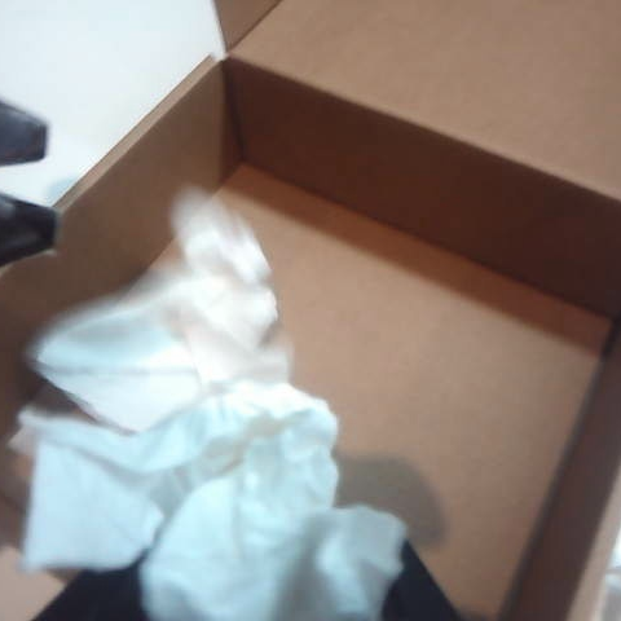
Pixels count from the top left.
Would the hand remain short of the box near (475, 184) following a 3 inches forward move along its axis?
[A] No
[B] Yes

B

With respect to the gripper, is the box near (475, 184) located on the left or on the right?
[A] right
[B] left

A

